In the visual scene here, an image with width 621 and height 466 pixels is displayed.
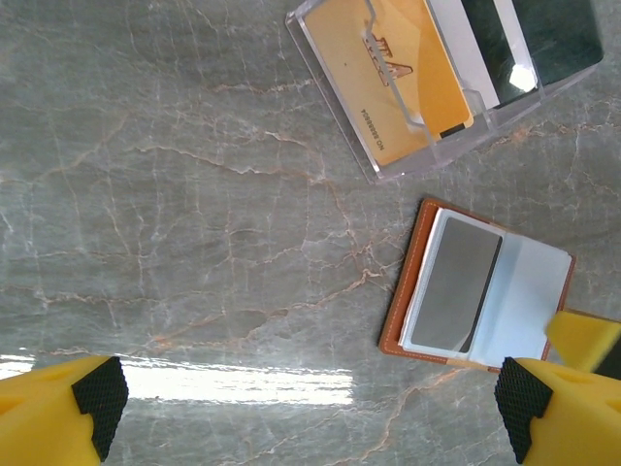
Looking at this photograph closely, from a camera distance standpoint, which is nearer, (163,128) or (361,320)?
(163,128)

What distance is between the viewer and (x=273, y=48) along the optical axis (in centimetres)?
20.2

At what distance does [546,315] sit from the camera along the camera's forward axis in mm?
290

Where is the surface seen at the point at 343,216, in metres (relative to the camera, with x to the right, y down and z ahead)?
(0.022, -0.011, 0.229)

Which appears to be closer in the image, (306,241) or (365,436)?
(306,241)

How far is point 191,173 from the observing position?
7.68 inches

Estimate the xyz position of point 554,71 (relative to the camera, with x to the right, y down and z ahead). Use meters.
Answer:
(0.128, -0.084, 0.194)

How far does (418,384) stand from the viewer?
0.871ft

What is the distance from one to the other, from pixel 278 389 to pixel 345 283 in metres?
0.075

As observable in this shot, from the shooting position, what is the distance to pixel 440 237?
0.246 metres

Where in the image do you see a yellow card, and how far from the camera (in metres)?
(392, 67), 0.195 metres

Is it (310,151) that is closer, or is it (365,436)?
(310,151)

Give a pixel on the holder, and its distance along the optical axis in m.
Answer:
[408,291], 0.246 m

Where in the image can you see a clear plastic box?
(388, 155)

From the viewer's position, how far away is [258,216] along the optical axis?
0.690ft

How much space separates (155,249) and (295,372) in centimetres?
10.9

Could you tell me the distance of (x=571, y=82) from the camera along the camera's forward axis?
197 millimetres

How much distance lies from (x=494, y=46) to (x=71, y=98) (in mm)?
205

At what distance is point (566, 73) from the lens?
0.195 meters

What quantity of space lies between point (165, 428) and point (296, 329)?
89 mm
